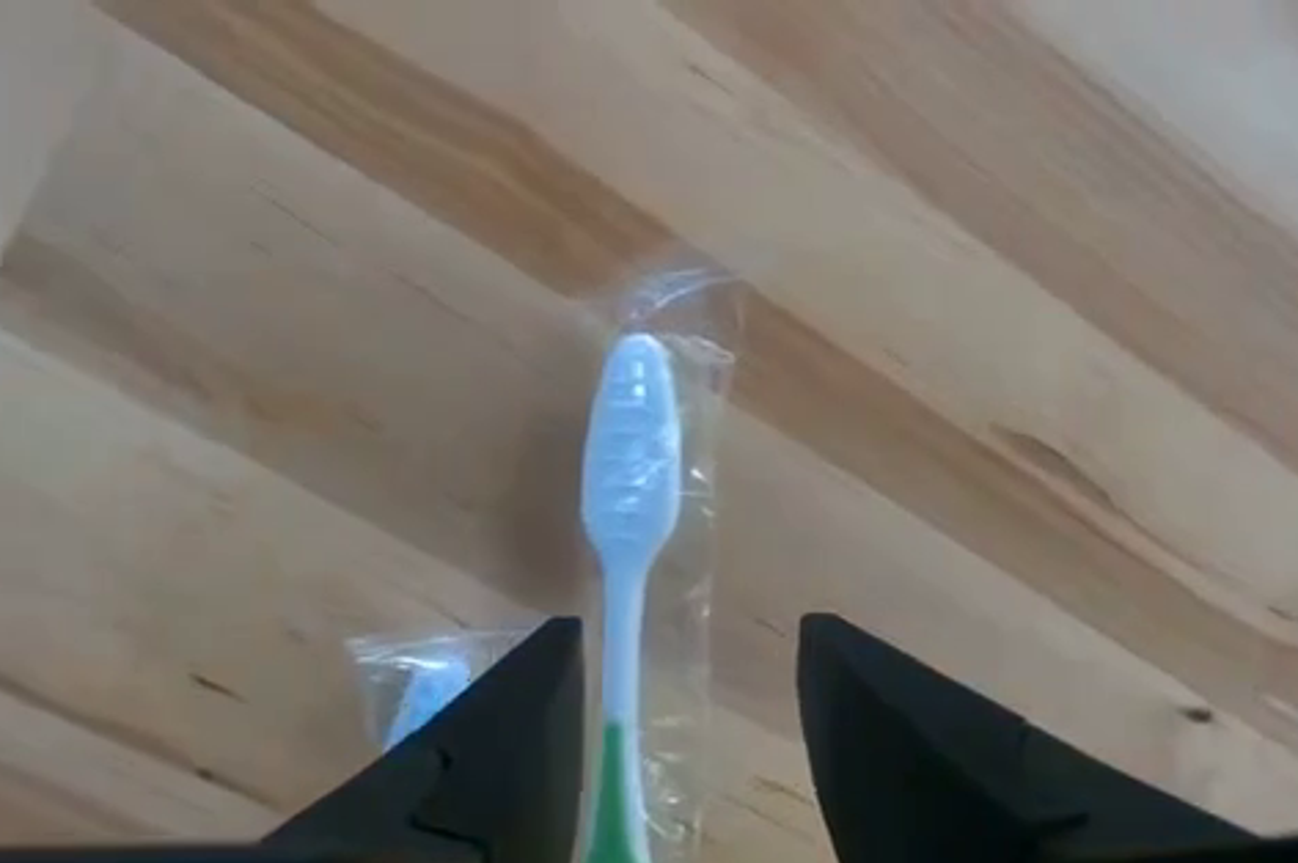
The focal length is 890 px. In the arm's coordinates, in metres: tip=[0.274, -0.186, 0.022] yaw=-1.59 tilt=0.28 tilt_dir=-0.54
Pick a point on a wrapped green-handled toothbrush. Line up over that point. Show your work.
Wrapped green-handled toothbrush: at (625, 551)
Going straight down, the gripper lands at: (663, 593)
Gap right in the picture ≈ -0.008 m
Gap up in the picture ≈ 0.010 m
Picture right, in the arm's axes = (cos(yaw), sin(yaw)) = (cos(-1.59), sin(-1.59)) = (-0.019, -1.000)
Picture up, in the arm's axes = (-sin(yaw), cos(yaw)) = (1.000, -0.019)
Move = gap right · picture right + gap up · picture up = -0.008 · (-0.019, -1.000) + 0.010 · (1.000, -0.019) = (0.010, 0.008) m
Goal = tip + move = (0.274, -0.186) + (0.010, 0.008) = (0.284, -0.178) m
Length of the move = √(0.010² + 0.008²) = 0.013 m
Lined up before moving (within 0.02 m)? 0.013 < 0.02, so yes
